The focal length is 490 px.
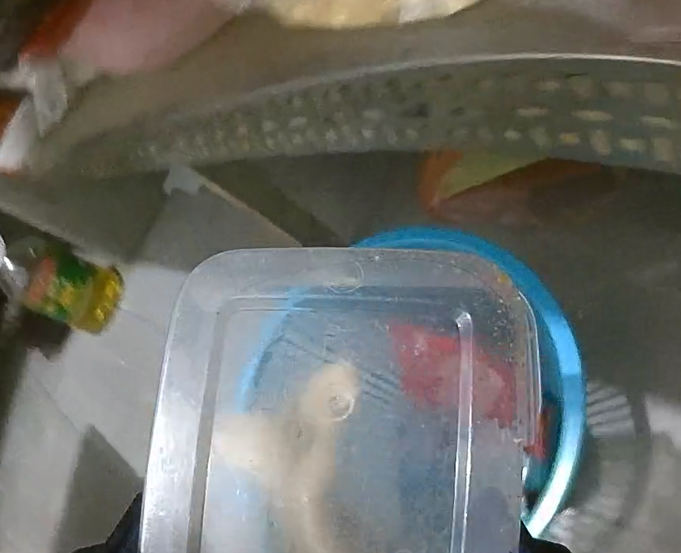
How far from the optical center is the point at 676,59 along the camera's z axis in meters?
0.121

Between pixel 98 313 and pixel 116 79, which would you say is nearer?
pixel 116 79

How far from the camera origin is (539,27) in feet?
0.498

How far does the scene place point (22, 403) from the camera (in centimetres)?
119.6

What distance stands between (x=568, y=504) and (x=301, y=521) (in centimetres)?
39.6

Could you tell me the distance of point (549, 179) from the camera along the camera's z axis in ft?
1.717

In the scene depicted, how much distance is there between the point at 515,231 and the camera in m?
0.533

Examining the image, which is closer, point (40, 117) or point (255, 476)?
point (255, 476)

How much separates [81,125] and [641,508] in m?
0.702

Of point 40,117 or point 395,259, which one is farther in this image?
point 40,117

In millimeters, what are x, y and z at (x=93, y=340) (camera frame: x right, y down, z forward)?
(-575, 129, 1030)

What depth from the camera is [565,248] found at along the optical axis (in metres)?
0.489

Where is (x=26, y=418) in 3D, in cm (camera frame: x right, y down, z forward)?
(-90.3, 36.5, 114.4)

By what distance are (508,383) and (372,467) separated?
0.032 m

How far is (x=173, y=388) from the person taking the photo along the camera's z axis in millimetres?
99

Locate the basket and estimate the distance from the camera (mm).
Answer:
(568, 348), 254 mm

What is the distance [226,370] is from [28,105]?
0.793 m

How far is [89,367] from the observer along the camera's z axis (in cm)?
99.5
